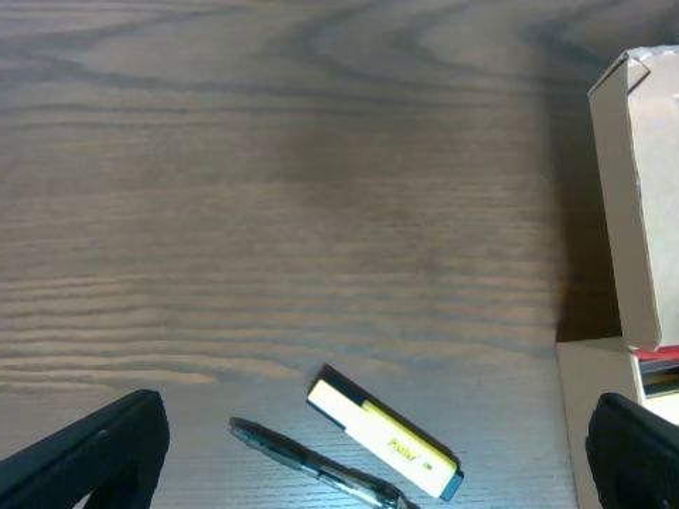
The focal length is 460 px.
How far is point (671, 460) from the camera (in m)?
0.071
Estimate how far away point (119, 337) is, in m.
0.325
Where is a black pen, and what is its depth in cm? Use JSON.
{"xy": [287, 457], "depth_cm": 30.6}
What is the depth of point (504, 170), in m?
0.345
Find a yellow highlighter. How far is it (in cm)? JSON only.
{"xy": [337, 396], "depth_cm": 30.6}
